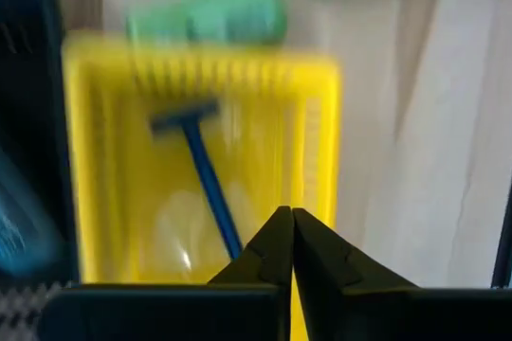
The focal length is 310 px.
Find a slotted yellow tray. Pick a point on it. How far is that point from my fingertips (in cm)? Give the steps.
Where the fingertips would meet: pixel (291, 226), depth ≈ 11.0 cm
Slotted yellow tray: pixel (148, 231), depth ≈ 18.3 cm
Ahead = object depth - fingertip depth = 18.3 - 11.0 = 7.3 cm
Right of the fingertips ≈ -7.8 cm
Down from the fingertips ≈ 1.6 cm
Straight-line distance = sqrt(ahead^2 + right^2 + down^2) = sqrt(7.3^2 + (-7.8)^2 + 1.6^2) = 10.8 cm
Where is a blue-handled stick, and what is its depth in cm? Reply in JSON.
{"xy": [186, 118], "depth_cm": 17.6}
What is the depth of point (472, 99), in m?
0.238
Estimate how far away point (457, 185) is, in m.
0.246
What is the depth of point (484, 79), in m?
0.239
